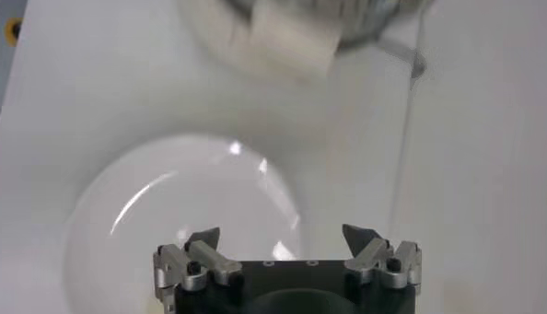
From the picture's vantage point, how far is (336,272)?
154mm

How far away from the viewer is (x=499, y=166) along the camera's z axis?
2.091 ft

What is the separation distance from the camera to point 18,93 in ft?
1.169

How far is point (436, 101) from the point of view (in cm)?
58.5

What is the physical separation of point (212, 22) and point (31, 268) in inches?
14.50

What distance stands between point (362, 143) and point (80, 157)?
0.426 m

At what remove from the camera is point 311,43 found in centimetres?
29.8

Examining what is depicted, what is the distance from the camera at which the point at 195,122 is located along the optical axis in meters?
0.429

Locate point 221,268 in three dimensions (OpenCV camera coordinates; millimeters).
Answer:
(-26, 55, 149)

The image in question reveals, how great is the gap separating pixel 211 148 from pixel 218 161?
2.0cm

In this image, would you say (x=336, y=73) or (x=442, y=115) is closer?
(x=336, y=73)

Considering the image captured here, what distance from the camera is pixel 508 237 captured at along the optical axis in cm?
64.7

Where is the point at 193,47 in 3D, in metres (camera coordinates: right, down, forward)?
(-0.113, -0.155, 0.431)

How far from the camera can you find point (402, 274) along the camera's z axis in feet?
0.482

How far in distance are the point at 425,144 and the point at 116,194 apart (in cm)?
53.1

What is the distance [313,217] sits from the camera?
0.492 m

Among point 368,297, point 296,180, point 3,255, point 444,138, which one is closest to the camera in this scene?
point 368,297

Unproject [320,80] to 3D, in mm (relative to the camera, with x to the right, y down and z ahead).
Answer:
(76, -125, 502)

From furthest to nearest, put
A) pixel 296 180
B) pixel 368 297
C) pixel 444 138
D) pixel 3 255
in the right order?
pixel 444 138, pixel 296 180, pixel 3 255, pixel 368 297

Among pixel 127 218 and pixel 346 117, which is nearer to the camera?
pixel 127 218

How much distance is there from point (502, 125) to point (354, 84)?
374 millimetres

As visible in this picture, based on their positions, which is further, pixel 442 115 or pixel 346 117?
pixel 442 115

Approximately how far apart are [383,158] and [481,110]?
0.266 meters
